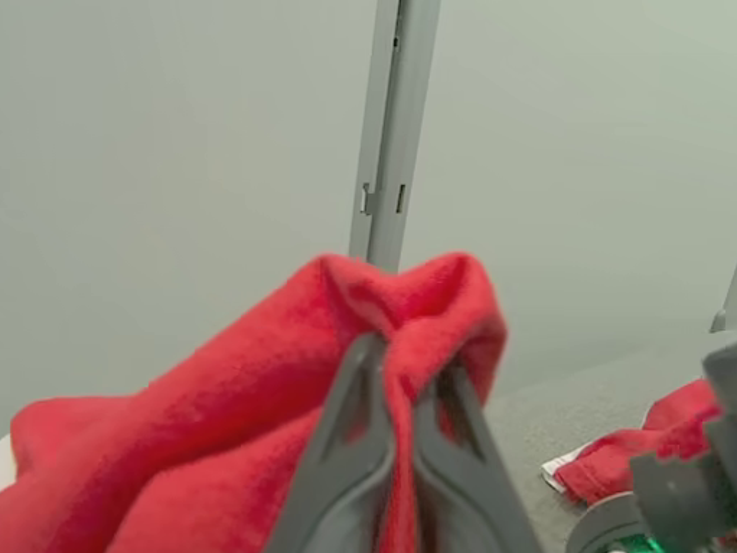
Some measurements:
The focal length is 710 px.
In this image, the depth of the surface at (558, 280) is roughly 114 centimetres.
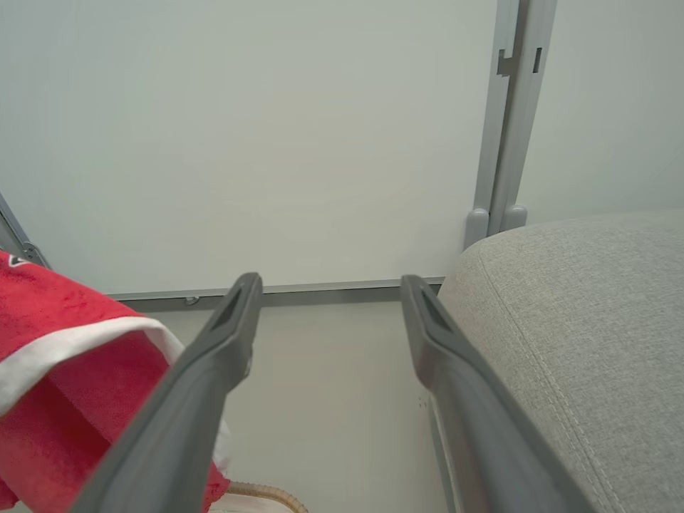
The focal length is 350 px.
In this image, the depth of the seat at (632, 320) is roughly 27 centimetres.
